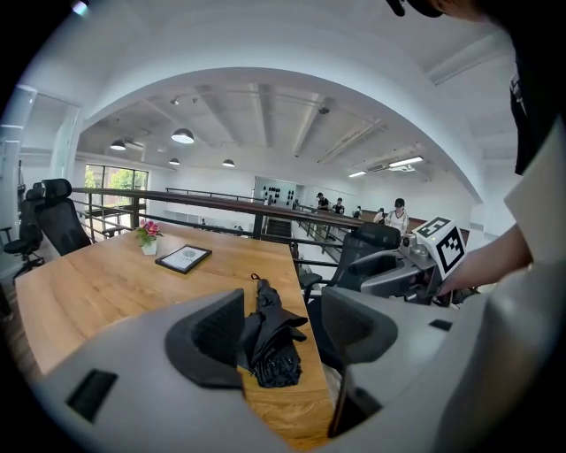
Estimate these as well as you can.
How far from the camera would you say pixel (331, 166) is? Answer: 554 centimetres
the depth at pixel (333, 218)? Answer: 103 centimetres
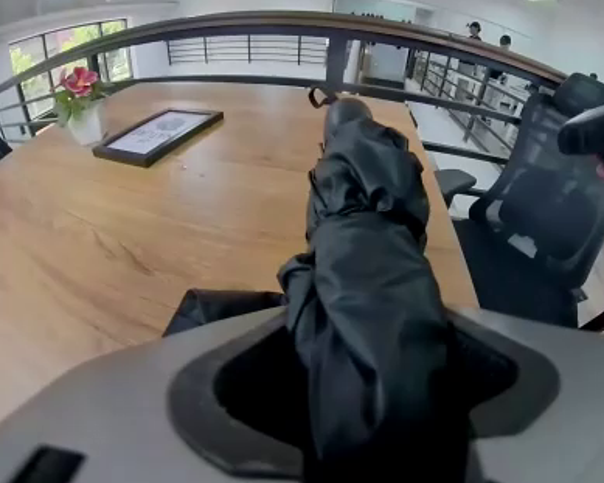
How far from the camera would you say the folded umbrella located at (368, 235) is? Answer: 10 centimetres
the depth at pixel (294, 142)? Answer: 37 centimetres
